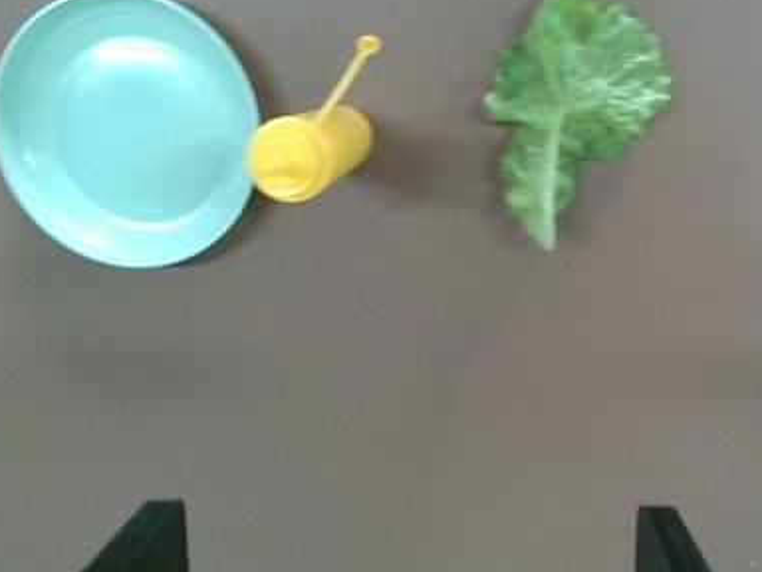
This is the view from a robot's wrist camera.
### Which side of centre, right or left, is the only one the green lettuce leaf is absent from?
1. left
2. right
1

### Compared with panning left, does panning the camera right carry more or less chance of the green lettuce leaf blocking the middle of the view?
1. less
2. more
2

